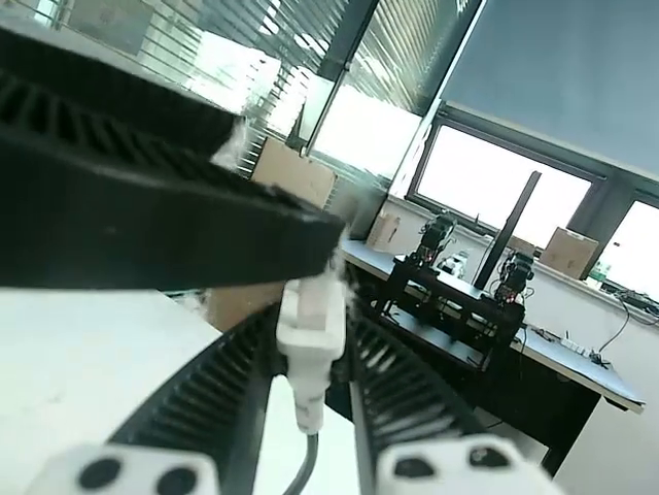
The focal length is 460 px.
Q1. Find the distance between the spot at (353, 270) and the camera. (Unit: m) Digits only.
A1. 1.86

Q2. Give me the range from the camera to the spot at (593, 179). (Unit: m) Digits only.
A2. 2.03

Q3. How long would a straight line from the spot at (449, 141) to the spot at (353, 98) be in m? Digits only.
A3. 0.89

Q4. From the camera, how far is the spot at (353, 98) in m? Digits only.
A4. 1.54

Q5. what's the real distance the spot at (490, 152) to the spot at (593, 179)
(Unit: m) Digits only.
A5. 0.46

